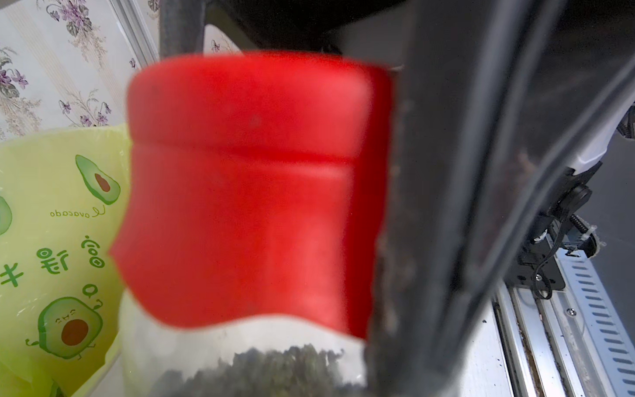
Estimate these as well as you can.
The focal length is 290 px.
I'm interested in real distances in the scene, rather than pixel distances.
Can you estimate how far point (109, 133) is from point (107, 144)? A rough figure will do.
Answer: 10 mm.
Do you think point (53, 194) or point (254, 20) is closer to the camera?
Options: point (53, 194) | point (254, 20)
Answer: point (254, 20)
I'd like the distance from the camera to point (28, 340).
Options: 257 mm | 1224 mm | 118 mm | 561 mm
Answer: 257 mm
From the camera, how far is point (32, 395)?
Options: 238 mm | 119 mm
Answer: 238 mm
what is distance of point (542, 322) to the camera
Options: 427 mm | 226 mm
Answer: 427 mm
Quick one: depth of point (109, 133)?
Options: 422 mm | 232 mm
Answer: 232 mm
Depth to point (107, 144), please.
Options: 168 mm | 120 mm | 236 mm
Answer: 236 mm
